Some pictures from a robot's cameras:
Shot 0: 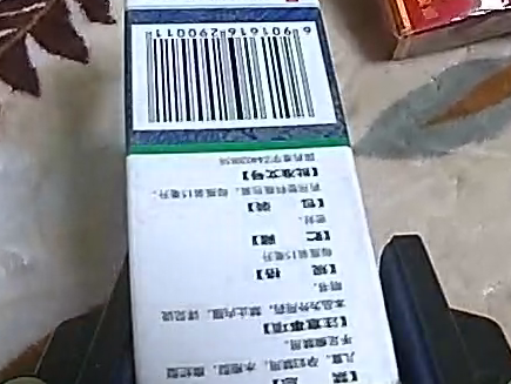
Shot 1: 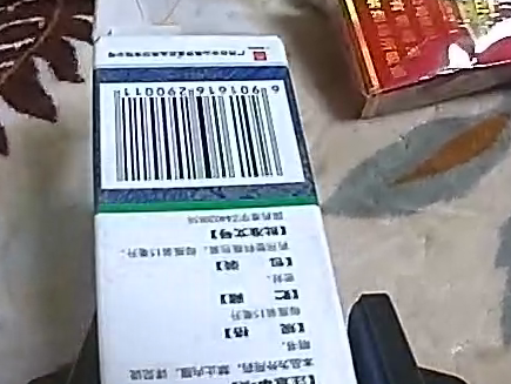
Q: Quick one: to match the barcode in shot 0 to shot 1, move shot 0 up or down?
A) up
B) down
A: B
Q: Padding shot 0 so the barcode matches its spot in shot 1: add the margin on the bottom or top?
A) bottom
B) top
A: B
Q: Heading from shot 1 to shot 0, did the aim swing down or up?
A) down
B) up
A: A
